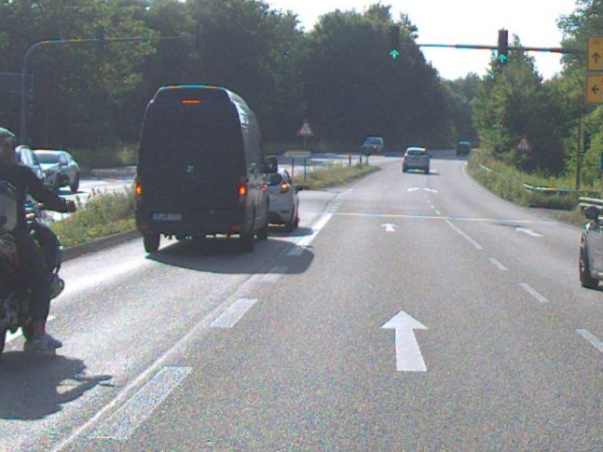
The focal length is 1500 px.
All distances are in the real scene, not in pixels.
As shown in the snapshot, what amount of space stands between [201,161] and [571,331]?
1267cm

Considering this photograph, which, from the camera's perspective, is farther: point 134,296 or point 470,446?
point 134,296

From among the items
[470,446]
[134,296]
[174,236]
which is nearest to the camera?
[470,446]

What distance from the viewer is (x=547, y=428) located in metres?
9.14

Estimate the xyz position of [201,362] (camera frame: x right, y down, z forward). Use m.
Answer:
(-0.78, 1.02, 12.10)

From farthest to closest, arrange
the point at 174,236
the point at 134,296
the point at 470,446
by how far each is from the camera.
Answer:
the point at 174,236 > the point at 134,296 > the point at 470,446

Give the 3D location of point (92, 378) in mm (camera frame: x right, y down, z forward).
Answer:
(-1535, 1075, 11362)

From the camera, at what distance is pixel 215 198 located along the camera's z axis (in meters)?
26.1

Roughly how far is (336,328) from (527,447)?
6419mm

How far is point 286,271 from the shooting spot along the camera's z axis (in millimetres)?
22612

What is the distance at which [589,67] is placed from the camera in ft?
167

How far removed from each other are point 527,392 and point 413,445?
85.9 inches

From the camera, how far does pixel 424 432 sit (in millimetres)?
8949

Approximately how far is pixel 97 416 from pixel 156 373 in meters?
1.82

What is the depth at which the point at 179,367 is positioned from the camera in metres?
11.7

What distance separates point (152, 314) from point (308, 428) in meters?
7.06

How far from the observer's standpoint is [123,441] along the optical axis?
341 inches

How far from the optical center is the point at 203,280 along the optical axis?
2064cm

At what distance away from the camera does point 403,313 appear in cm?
1623

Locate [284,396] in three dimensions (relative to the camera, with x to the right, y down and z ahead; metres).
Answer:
(-0.11, 1.10, 10.32)

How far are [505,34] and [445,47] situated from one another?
2.10 m
